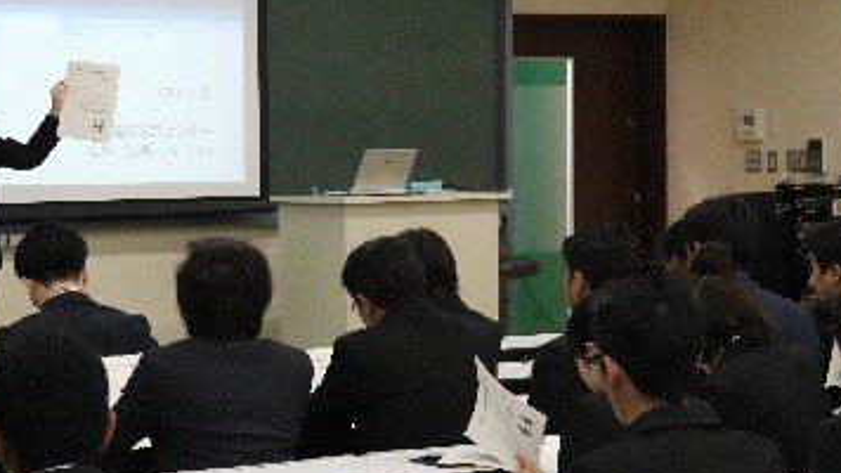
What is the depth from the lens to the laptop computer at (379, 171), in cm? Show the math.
Edge pixels: (350, 193), (417, 149)
Real size across the view ~ 35.1 cm
Apparent size = sqrt((417 - 350)**2 + (193 - 149)**2) = 80 px
Focal length ~ 1990 px
Depth = focal length * real size / apparent size = 1990 * 35.1 / 80 = 873.1 cm
